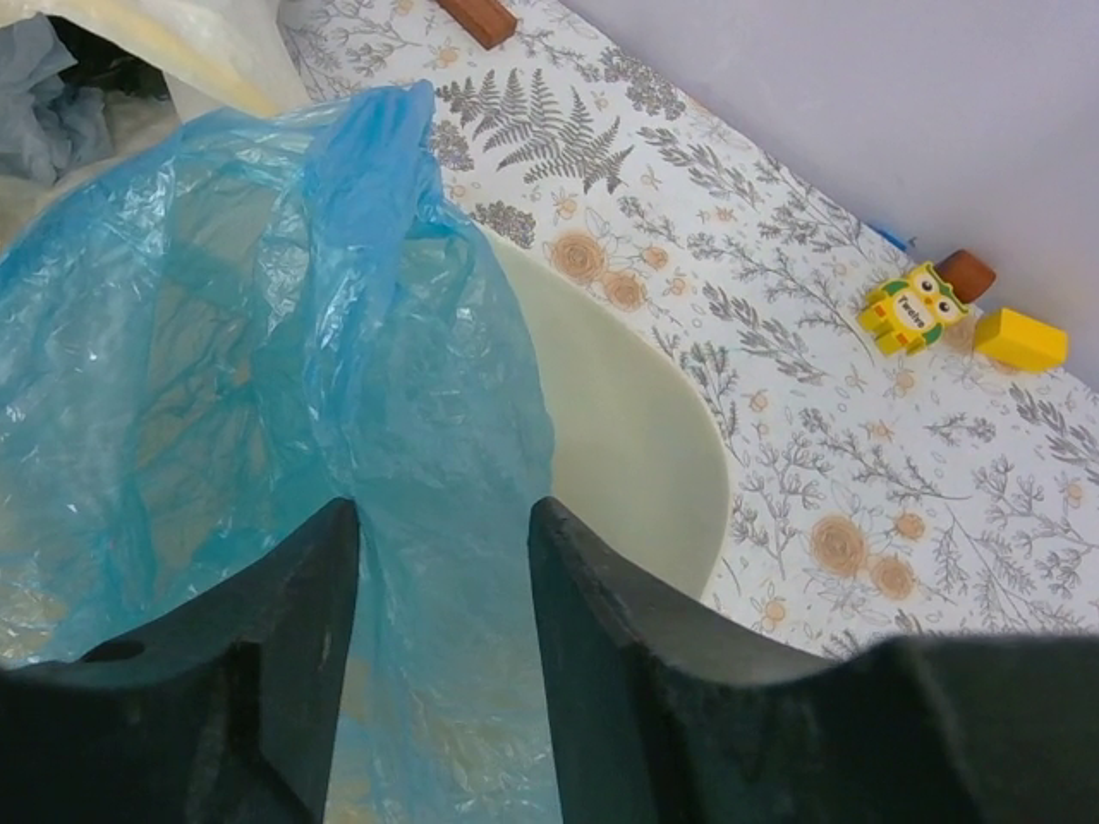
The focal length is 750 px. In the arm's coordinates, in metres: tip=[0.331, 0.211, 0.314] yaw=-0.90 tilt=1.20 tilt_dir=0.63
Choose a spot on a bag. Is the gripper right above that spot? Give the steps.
Bag: pixel (234, 351)
Spot straight below the gripper: (393, 616)
Offset right in the picture ≈ -0.056 m
Offset up in the picture ≈ 0.057 m
Picture right, in the arm's axes = (cos(yaw), sin(yaw)) = (cos(-0.90), sin(-0.90)) = (0.622, -0.783)
Picture up, in the arm's axes = (-sin(yaw), cos(yaw)) = (0.783, 0.622)
Move = offset right · picture right + offset up · picture up = -0.056 · (0.622, -0.783) + 0.057 · (0.783, 0.622) = (0.010, 0.079) m
New position = tip + move = (0.331, 0.211) + (0.010, 0.079) = (0.341, 0.290) m
Distance to move = √(0.010² + 0.079²) = 0.080 m
Lined up (within 0.02 m)? 0.080 ≥ 0.02, so no
